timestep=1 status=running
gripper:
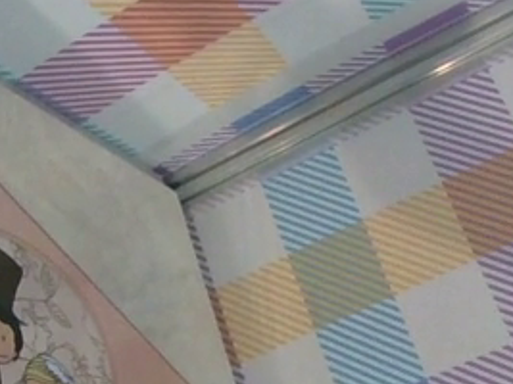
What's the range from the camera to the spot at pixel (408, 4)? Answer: The distance from the camera to the spot at pixel (408, 4) comes out to 72.0cm.
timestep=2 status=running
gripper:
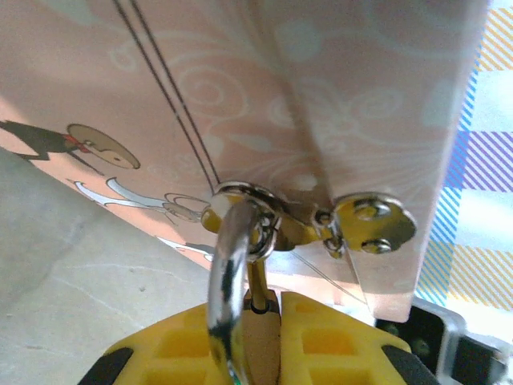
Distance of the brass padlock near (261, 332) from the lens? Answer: The brass padlock near (261, 332) sits 7.4cm from the camera.
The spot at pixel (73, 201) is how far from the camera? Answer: Looking through the camera, the spot at pixel (73, 201) is about 10.0cm away.
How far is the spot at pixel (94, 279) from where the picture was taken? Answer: Judging by eye, the spot at pixel (94, 279) is 11.1cm from the camera.
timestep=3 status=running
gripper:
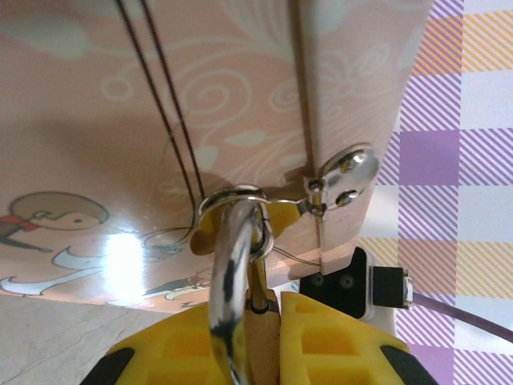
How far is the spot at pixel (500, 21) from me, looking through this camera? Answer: In camera coordinates, the spot at pixel (500, 21) has a depth of 47.3cm.
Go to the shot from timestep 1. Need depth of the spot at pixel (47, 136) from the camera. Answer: The distance from the camera to the spot at pixel (47, 136) is 60.9cm.
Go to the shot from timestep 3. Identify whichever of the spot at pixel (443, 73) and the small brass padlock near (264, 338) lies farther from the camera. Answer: For the spot at pixel (443, 73) versus the small brass padlock near (264, 338), the deeper object is the spot at pixel (443, 73).
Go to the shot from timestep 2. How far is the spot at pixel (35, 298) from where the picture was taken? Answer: The spot at pixel (35, 298) appears at a camera distance of 9.4cm.
